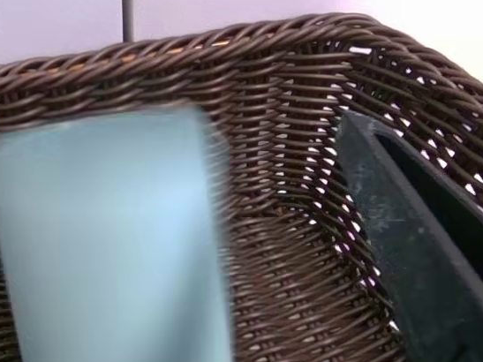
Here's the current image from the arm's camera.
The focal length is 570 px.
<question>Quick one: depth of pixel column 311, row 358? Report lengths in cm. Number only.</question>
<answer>25.2</answer>
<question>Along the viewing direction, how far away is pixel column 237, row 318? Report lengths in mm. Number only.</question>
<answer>259</answer>
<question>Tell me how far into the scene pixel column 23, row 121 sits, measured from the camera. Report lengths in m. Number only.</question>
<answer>0.215</answer>
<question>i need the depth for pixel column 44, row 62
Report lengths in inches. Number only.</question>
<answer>8.4</answer>
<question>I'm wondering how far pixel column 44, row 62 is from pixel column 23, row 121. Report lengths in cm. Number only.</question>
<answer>2.5</answer>
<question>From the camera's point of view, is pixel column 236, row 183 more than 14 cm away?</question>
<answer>Yes</answer>
